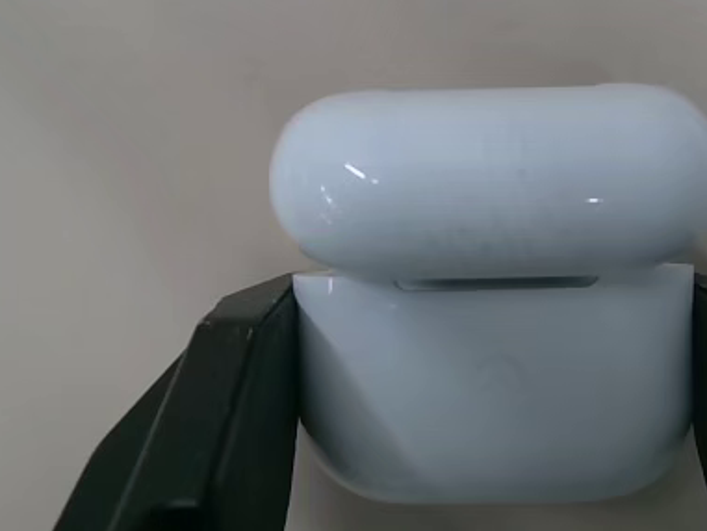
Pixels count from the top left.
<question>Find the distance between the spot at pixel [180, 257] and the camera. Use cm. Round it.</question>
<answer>Looks like 9 centimeters.</answer>
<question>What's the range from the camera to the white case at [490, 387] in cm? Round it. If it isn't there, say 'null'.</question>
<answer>8 centimeters, roughly.</answer>
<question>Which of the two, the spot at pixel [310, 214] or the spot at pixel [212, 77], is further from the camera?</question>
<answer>The spot at pixel [212, 77] is further.</answer>
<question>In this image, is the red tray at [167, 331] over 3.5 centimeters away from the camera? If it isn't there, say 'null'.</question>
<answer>null</answer>
